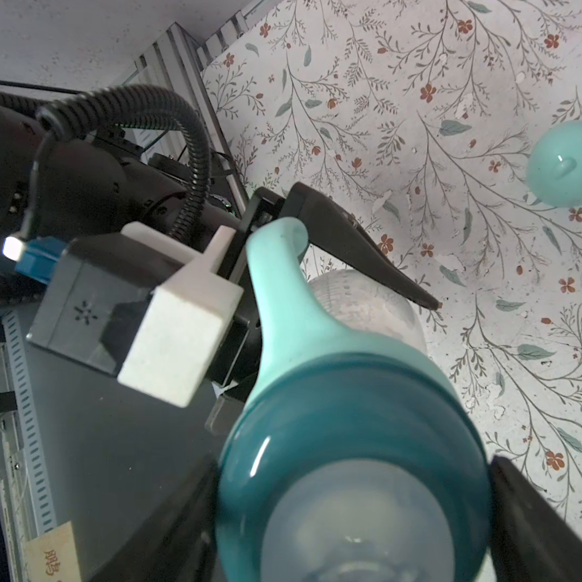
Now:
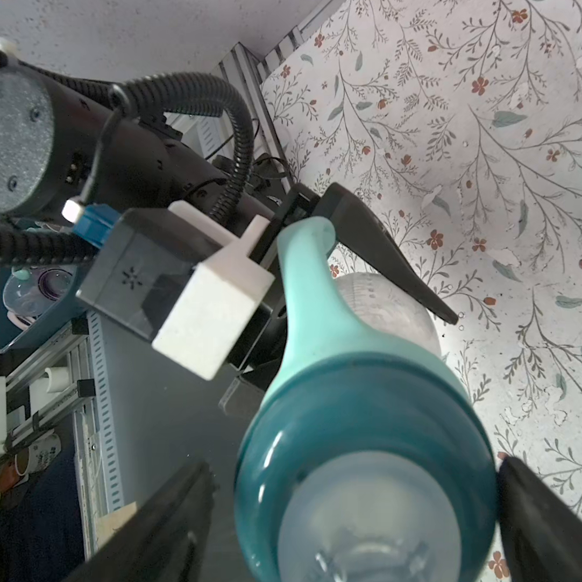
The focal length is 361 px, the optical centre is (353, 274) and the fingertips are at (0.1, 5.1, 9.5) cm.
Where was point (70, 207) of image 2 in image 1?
[11, 244]
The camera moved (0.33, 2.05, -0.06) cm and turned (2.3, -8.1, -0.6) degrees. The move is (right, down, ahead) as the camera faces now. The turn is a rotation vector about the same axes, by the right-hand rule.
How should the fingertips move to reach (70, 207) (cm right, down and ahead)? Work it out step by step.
In image 1: (11, 244)
Lens distortion: small
With the camera's turn undone = (11, 244) rotated by (-2.3, 8.1, 0.6) degrees = (98, 258)
Parallax in y = 258 - 207 = 51 px
Pixels from centre = 258 - 274 = -16 px
Depth = (focal length * move down - pixels from centre * move ahead) / parallax = (361 * 2.05 - (-16) * (-0.06)) / 51 = (740.05 - 0.96) / 51 = 739.09 / 51 = 14.5 cm
Right of the camera ~ -11.4 cm
Down from the camera ~ -2.5 cm
From the fingertips = (right, down, depth) - fingertips = (-11.4, -2.5, 14.5) - (0.1, 5.1, 9.5) = (-11.5, -7.6, 5.0) cm
If I closed now, would that point be between the fingertips? no
